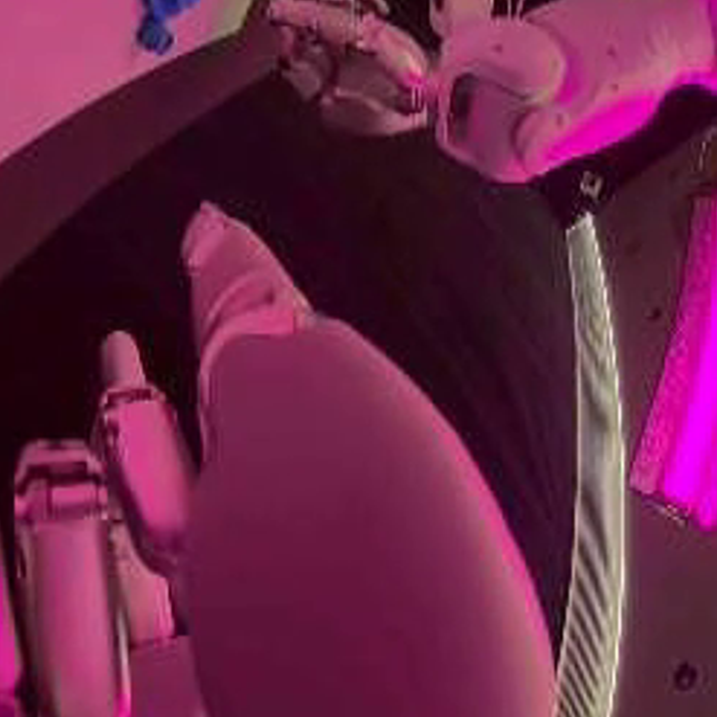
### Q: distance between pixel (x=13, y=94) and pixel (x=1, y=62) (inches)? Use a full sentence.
distance from pixel (x=13, y=94) to pixel (x=1, y=62) is roughly 0.9 inches

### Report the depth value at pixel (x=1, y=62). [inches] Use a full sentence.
The z-distance from the camera to pixel (x=1, y=62) is 4.5 inches.

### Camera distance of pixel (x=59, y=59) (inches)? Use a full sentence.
Pixel (x=59, y=59) lies at roughly 6.0 inches from the camera.

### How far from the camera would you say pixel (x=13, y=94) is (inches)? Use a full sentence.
In this image, the depth of pixel (x=13, y=94) is roughly 5.3 inches.

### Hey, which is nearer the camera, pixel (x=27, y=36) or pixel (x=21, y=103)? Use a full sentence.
Between pixel (x=21, y=103) and pixel (x=27, y=36), the nearer to the camera turns out to be pixel (x=27, y=36).

